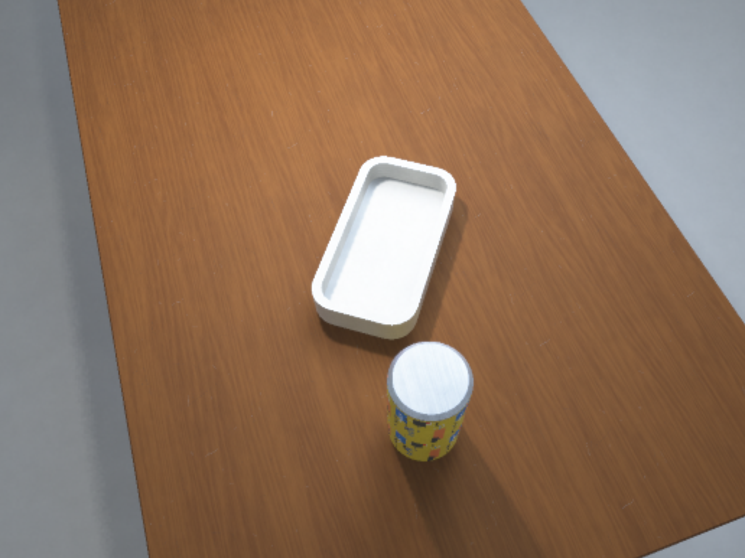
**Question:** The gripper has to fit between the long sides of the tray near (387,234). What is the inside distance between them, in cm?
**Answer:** 9.0

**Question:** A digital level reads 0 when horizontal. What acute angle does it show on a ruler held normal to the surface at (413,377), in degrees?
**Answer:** 90

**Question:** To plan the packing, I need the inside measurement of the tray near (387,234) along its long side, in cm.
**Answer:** 18.6

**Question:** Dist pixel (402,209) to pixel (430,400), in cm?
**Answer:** 29.1

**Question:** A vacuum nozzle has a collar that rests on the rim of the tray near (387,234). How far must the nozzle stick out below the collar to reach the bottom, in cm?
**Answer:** 2.3

